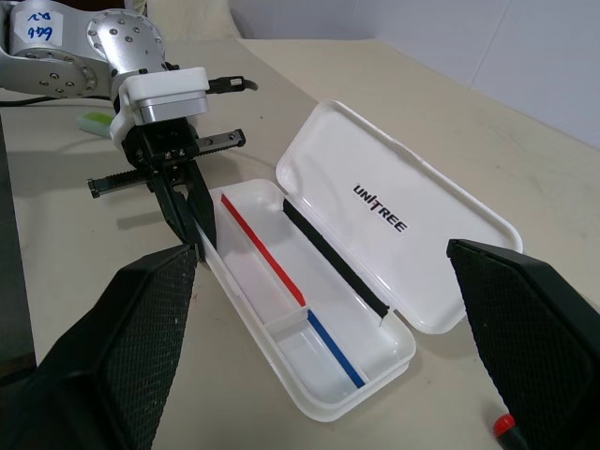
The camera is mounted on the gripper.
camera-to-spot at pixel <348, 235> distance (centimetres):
29.0
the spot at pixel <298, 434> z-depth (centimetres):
19.9
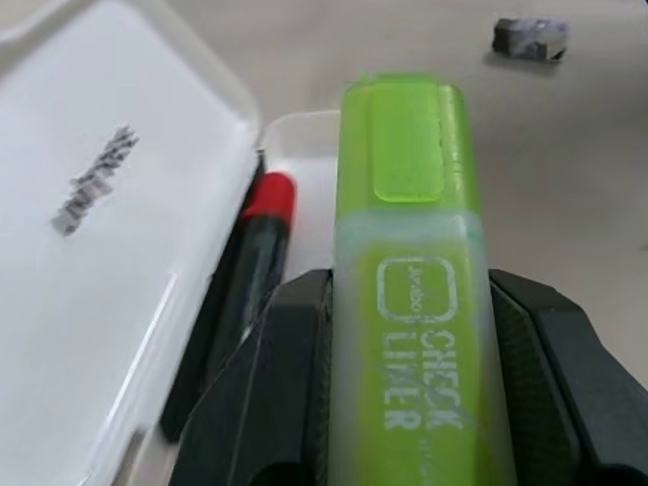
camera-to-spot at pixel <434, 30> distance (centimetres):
35.9
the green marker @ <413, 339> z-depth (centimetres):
7.7
